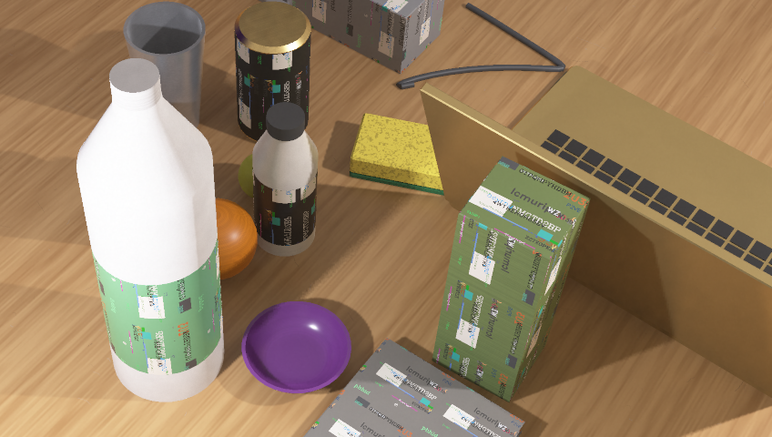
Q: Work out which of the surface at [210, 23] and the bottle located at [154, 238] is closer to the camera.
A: The closer one is the bottle located at [154, 238].
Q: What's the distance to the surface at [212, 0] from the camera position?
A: It's roughly 49.5 inches from the lens.
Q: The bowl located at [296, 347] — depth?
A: About 39.2 inches.
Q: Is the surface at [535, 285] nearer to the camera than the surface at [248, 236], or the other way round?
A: The surface at [535, 285].
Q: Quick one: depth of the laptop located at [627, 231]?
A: I'd say 35.2 inches.
